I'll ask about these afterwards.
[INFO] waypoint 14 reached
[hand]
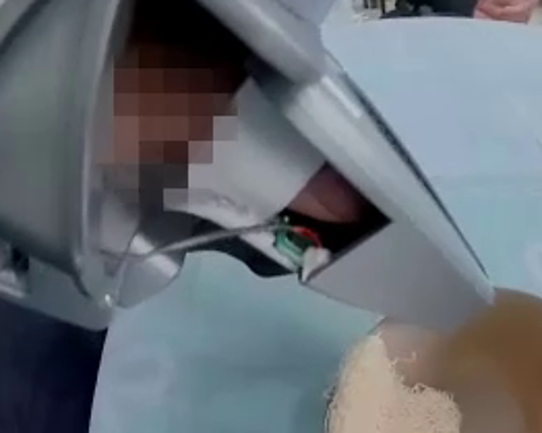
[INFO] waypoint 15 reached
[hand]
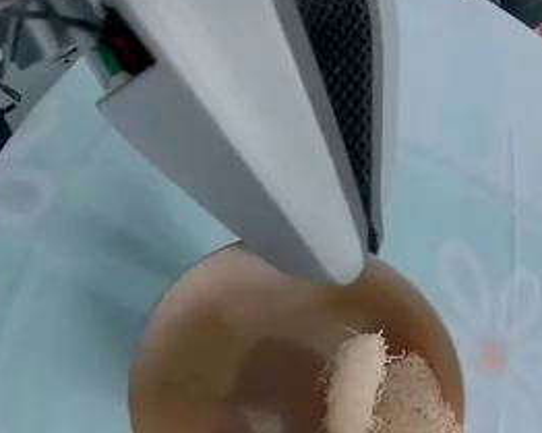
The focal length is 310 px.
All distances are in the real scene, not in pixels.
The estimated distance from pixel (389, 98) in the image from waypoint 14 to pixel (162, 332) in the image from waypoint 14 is 0.313m.
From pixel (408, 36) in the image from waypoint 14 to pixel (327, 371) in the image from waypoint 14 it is 0.514m.
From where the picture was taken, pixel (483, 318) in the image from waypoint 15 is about 0.162m away.
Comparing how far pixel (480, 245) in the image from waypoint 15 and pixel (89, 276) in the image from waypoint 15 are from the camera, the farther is pixel (480, 245) in the image from waypoint 15.
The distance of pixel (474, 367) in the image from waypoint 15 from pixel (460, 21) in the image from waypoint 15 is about 0.433m.
